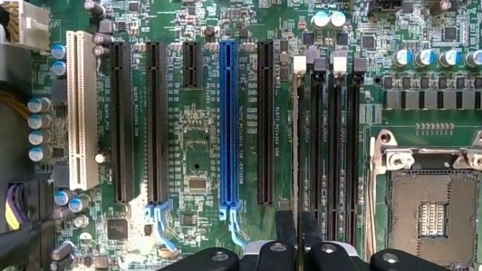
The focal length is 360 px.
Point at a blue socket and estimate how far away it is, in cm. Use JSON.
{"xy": [227, 127], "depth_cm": 19.5}
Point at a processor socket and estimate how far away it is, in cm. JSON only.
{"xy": [434, 213], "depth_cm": 20.1}
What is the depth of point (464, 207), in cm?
20.0
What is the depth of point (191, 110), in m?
0.20
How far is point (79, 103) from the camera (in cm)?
18.7
